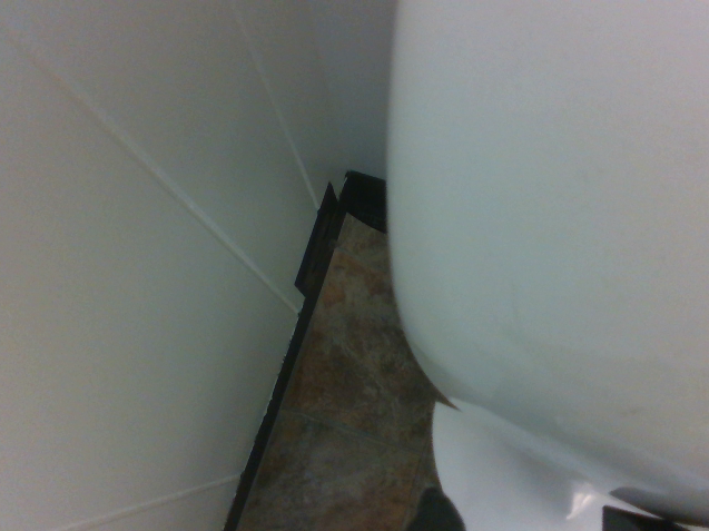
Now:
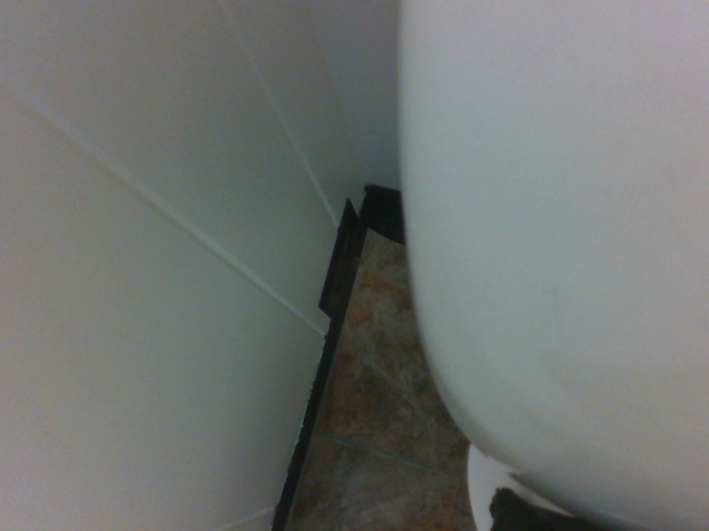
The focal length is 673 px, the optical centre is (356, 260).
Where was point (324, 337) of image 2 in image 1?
[297, 315]
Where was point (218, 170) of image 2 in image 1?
[211, 146]
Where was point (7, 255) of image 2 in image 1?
[20, 210]
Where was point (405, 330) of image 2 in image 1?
[376, 313]
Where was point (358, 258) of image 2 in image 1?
[335, 241]
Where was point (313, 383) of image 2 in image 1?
[284, 358]
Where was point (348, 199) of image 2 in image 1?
[330, 183]
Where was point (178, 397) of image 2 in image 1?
[160, 358]
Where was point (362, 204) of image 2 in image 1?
[342, 189]
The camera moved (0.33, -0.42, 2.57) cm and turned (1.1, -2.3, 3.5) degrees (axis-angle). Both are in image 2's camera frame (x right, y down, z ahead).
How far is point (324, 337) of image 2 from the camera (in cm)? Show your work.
In image 1: (297, 315)
Lens distortion: small
Corrected for the turn = (297, 315) rotated by (-1.1, 2.3, -3.5) degrees = (328, 331)
Parallax in y = 331 − 337 = -6 px, too small to triangulate
Depth ≈ 70.8 cm
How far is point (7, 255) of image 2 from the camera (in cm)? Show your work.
In image 1: (20, 210)
Lens distortion: small
Corrected for the turn = (20, 210) rotated by (-1.1, 2.3, -3.5) degrees = (51, 243)
Parallax in x = 51 − 7 = 44 px
Pixels from centre = 51 − 356 = -305 px
Depth = (focal length × move right − pixels from centre × move ahead) ÷ parallax = (673 × 0.33 − (-305) × 2.57) ÷ 44 = (222.09 − (-783.85)) ÷ 44 = 1005.94 ÷ 44 = 22.9 cm
